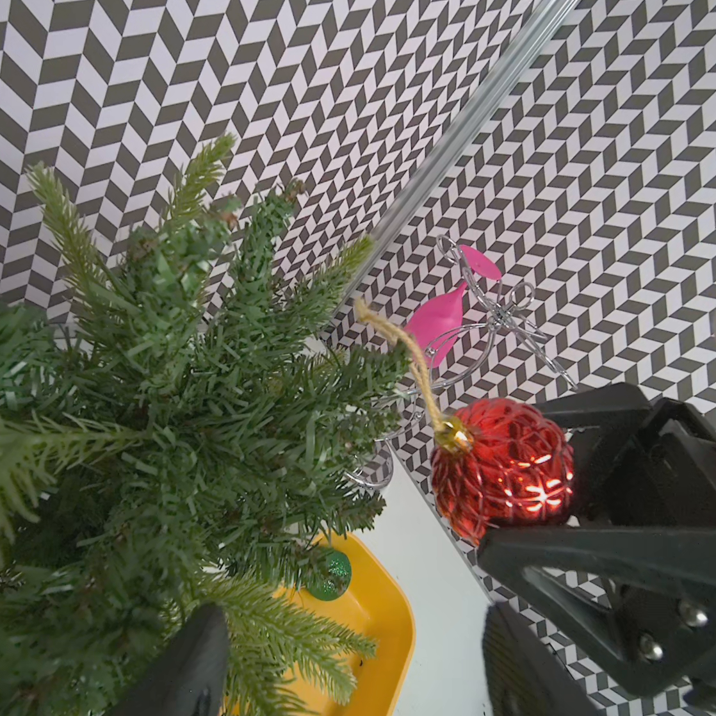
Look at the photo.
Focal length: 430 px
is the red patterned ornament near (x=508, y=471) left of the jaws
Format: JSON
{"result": false}
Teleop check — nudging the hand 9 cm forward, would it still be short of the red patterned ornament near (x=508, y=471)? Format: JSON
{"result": false}
